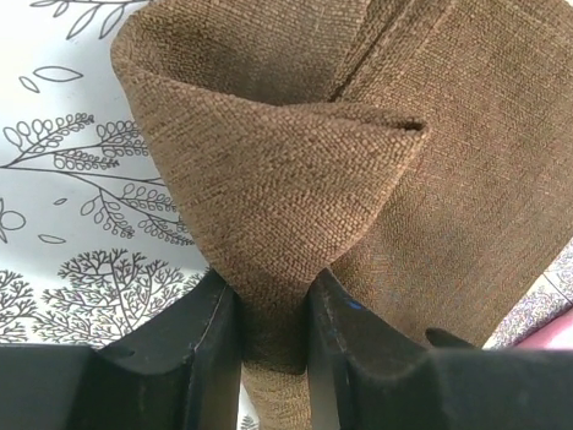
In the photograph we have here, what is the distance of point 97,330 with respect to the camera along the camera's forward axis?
14.7 centimetres

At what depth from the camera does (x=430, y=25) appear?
124 millimetres

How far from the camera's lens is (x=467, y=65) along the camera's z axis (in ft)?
0.46

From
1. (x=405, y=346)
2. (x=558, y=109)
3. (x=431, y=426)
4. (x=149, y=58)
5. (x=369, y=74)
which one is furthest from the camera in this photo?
(x=558, y=109)

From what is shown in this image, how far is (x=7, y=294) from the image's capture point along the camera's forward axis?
0.418ft

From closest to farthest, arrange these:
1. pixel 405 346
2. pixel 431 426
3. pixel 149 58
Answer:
1. pixel 431 426
2. pixel 405 346
3. pixel 149 58

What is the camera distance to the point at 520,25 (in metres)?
0.14

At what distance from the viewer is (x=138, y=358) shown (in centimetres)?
7.0

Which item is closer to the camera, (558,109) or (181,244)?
(181,244)

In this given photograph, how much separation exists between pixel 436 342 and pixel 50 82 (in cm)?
18.5

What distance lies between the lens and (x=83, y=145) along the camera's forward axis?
0.11 m

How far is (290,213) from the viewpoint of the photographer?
10.5 cm

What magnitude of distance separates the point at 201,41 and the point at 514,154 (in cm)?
12.0

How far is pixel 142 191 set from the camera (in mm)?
125

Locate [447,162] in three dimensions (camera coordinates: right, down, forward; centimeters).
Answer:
(5.3, -1.7, 15.9)

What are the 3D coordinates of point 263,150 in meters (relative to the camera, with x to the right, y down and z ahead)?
(-0.005, -0.013, 0.097)

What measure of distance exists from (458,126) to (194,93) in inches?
3.61

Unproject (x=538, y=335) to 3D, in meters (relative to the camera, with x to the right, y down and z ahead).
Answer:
(0.142, 0.067, 0.272)

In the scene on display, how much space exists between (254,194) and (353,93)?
1.76 inches

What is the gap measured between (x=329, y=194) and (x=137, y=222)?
56 mm

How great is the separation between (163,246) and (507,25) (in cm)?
11.7

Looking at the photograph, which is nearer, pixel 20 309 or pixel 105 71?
pixel 105 71

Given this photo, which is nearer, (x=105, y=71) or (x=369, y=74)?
(x=105, y=71)
